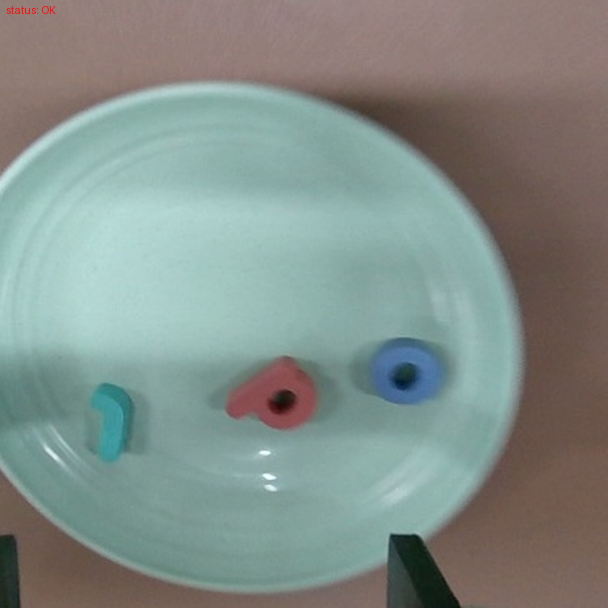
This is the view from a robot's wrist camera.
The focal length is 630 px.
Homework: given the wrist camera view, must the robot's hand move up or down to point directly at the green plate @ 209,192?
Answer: Up.
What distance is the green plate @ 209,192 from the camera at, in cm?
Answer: Roughly 21.1 cm.
